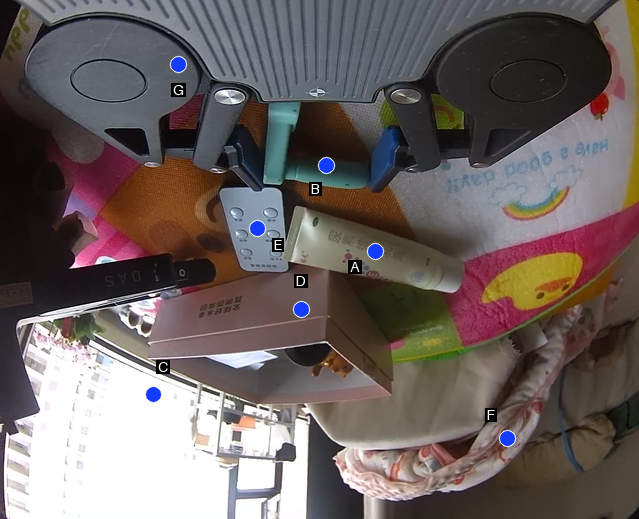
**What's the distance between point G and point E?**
~14.3 centimeters

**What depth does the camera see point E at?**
~18.8 centimeters

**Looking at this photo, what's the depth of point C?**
~189.6 centimeters

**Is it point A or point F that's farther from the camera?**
Point F

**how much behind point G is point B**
~8.9 centimeters

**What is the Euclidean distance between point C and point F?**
~235.9 centimeters

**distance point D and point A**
~6.2 centimeters

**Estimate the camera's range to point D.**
~19.8 centimeters

